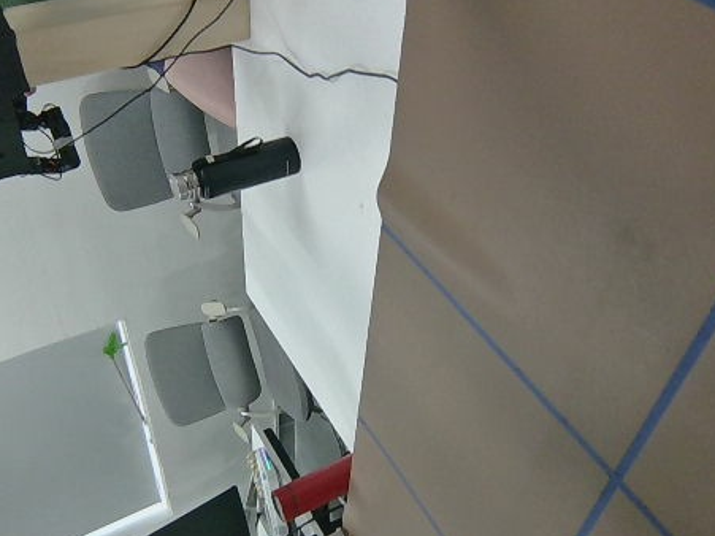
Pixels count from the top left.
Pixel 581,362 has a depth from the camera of 65.9 cm.
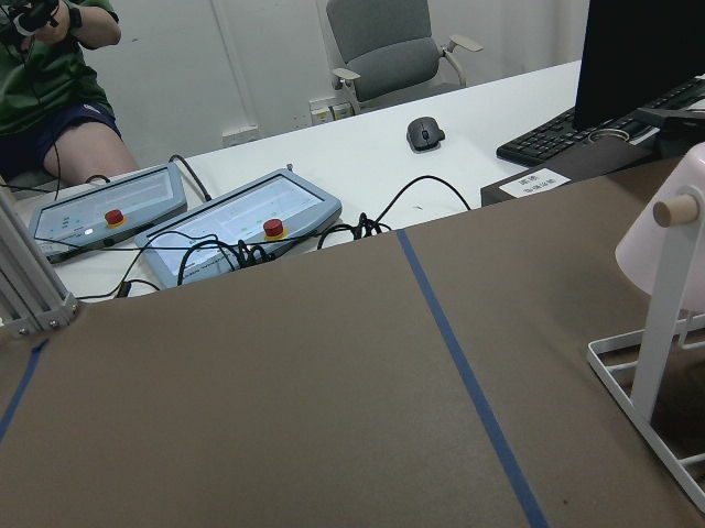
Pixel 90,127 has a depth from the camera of 131.9 cm.
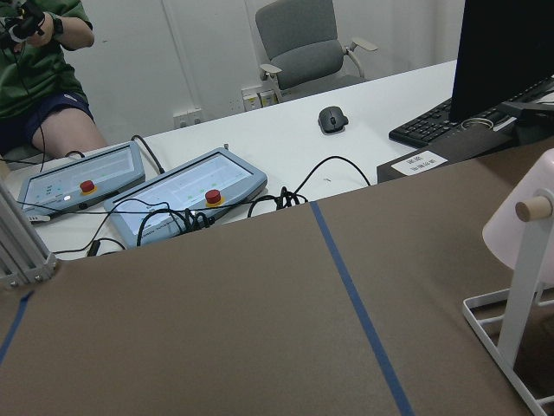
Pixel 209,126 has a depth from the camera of 115.8 cm.
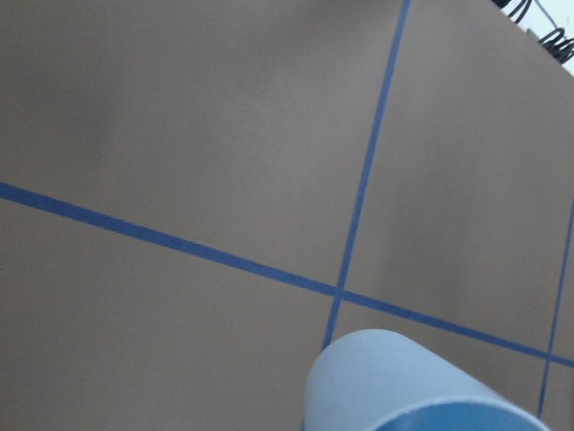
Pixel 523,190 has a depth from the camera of 65.2 cm.
